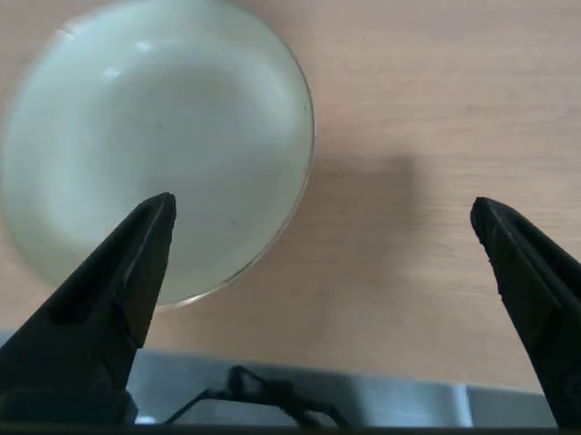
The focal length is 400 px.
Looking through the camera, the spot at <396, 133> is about 20.7 centimeters away.
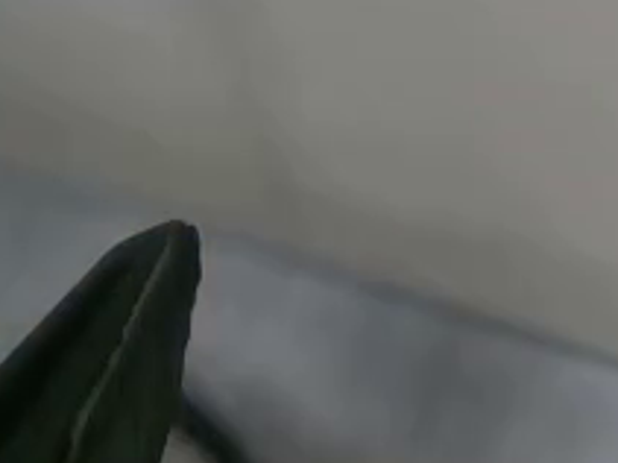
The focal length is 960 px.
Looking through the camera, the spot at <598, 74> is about 47.0 centimeters away.
